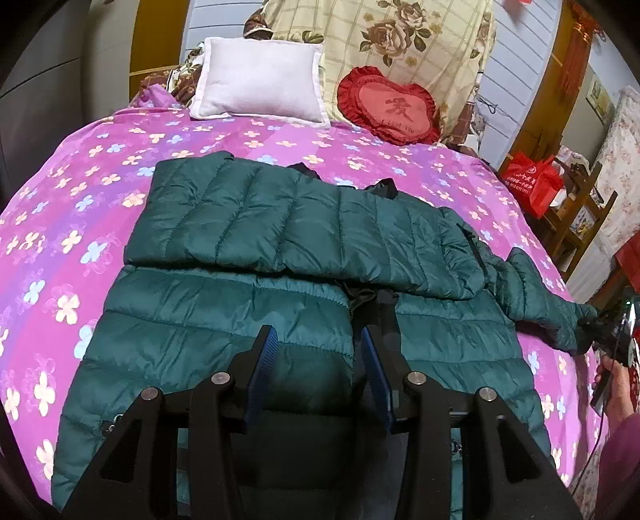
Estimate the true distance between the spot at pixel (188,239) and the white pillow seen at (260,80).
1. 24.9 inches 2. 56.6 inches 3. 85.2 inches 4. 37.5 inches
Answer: 1.
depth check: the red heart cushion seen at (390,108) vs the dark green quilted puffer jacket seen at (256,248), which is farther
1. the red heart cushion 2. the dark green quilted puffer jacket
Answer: 1.
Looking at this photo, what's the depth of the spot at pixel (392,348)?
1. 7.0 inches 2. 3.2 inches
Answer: 1.
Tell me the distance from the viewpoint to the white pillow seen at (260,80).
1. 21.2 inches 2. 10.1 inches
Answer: 1.
